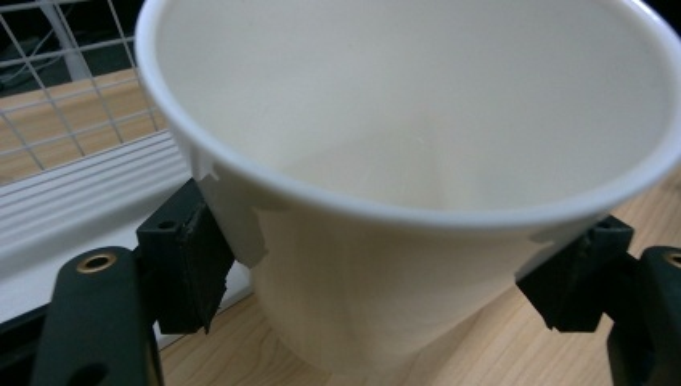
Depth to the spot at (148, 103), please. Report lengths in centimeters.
31
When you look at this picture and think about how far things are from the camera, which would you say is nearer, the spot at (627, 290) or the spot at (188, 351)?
spot at (627, 290)
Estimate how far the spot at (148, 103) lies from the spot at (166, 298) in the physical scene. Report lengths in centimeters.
29
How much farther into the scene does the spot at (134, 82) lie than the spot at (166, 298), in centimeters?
26
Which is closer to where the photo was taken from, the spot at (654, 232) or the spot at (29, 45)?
spot at (654, 232)
